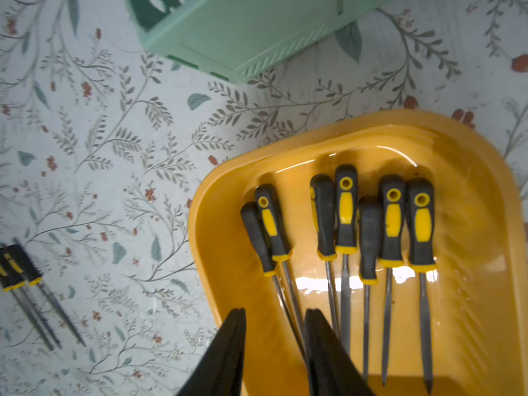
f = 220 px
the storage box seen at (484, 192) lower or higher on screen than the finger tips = higher
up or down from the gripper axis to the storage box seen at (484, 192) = up
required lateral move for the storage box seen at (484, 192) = right
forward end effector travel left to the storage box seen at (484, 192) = 2.7 cm
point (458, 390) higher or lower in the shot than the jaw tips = lower
